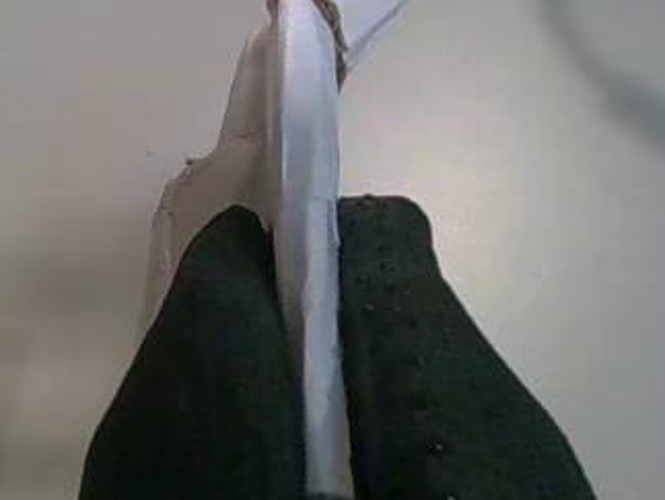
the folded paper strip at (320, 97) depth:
8.6cm
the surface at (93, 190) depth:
18.5cm
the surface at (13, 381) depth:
16.3cm
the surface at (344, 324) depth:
7.3cm
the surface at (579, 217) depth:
18.7cm
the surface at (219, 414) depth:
6.3cm
